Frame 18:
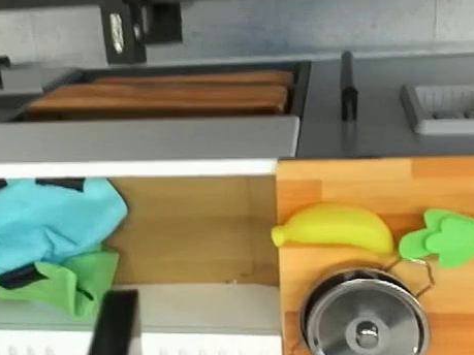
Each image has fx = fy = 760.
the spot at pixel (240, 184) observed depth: 29 in
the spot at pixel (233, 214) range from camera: 30 in
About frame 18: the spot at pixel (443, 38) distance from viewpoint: 44 in
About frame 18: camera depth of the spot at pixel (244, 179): 29 in
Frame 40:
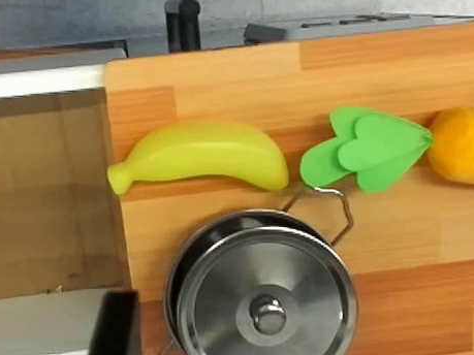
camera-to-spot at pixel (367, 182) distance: 16 in
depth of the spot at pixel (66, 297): 21 in
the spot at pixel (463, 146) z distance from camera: 16 in
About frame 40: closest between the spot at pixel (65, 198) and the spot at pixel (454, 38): The spot at pixel (454, 38)
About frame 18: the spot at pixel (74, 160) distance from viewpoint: 27 in
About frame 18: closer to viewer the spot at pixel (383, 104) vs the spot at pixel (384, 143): The spot at pixel (384, 143)
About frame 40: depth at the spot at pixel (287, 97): 16 in
